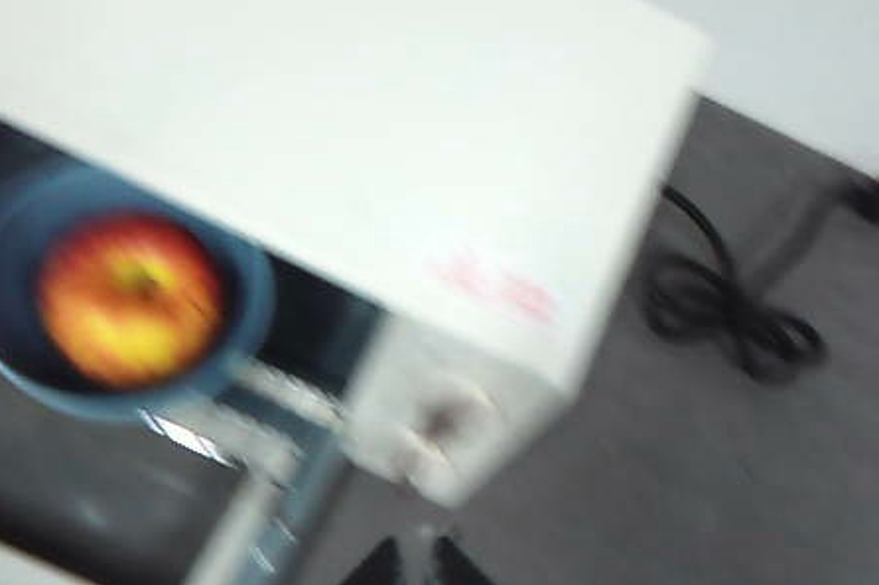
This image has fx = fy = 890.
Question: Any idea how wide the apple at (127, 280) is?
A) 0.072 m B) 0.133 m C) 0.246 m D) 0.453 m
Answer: A

